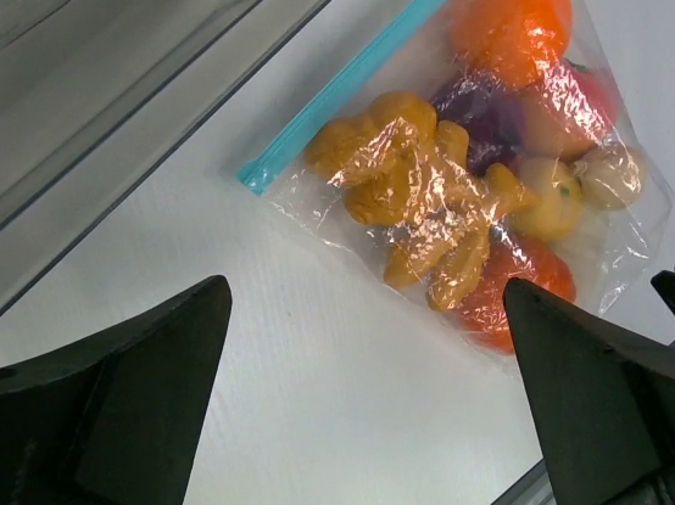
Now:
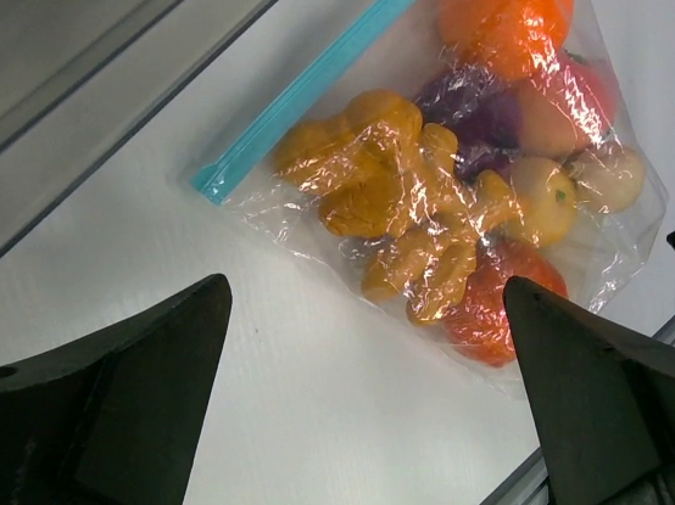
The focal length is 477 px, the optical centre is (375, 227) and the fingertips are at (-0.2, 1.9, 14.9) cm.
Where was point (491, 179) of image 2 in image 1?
[501, 172]
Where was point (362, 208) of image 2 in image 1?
[385, 197]
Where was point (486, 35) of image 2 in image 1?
[493, 45]
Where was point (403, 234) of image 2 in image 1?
[422, 222]
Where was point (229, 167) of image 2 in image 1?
[269, 161]
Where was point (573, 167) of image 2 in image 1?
[576, 166]
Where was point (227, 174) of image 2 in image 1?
[267, 167]
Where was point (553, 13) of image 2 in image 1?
[553, 25]
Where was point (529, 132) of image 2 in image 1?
[534, 132]
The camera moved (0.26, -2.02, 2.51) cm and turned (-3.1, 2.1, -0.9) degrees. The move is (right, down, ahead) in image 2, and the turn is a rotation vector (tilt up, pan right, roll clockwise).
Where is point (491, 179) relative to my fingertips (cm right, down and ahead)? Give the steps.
Match in image 1: (501, 172)
Lens distortion: small
Without the rotation = (501, 172) rotated by (3.1, -2.1, 0.9) degrees = (484, 148)
Parallax in y = 148 - 179 = -31 px
Pixels from centre = 148 - 227 = -79 px
Depth = (focal length · move down - pixels from centre · move ahead) / parallax = (477 · (-2.02) - (-79) · 2.51) / (-31) = (-963.54 - (-198.29)) / (-31) = -765.25 / (-31) = 24.7 cm
Right of the camera = (x - centre x) · depth / focal length = (491 - 375) · 24.7 / 477 = 6.0 cm
Down from the camera = (y - centre y) · depth / focal length = (179 - 227) · 24.7 / 477 = -2.5 cm
Offset = (right, down, depth) - fingertips = (6.0, -2.5, 24.7) - (-0.2, 1.9, 14.9) = (6.2, -4.4, 9.8) cm
If I closed now, would that point be between the fingertips? no
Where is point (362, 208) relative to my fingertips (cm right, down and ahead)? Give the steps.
Match in image 1: (385, 197)
Lens distortion: small
Without the rotation = (385, 197) rotated by (3.1, -2.1, 0.9) degrees = (368, 171)
Parallax in y = 171 - 208 = -37 px
Pixels from centre = 171 - 227 = -56 px
Depth = (focal length · move down - pixels from centre · move ahead) / parallax = (477 · (-2.02) - (-56) · 2.51) / (-37) = (-963.54 - (-140.56)) / (-37) = -822.98 / (-37) = 22.2 cm
Right of the camera = (x - centre x) · depth / focal length = (362 - 375) · 22.2 / 477 = -0.6 cm
Down from the camera = (y - centre y) · depth / focal length = (208 - 227) · 22.2 / 477 = -0.9 cm
Offset = (right, down, depth) - fingertips = (-0.6, -0.9, 22.2) - (-0.2, 1.9, 14.9) = (-0.4, -2.8, 7.3) cm
If I closed now, would that point be between the fingertips? no
